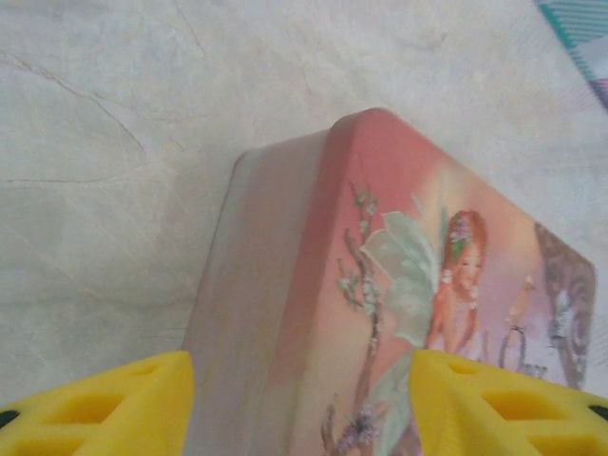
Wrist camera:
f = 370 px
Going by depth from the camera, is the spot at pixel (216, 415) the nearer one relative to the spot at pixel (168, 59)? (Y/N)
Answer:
Y
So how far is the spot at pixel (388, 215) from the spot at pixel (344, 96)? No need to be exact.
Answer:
~13 cm
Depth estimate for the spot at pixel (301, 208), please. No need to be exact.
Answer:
~12 cm
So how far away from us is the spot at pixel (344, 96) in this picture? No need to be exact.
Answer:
~22 cm
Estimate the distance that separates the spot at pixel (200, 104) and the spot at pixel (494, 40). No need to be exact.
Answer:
~29 cm
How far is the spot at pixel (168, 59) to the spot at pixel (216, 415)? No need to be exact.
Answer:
~14 cm
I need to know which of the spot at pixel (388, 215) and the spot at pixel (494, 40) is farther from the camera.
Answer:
the spot at pixel (494, 40)
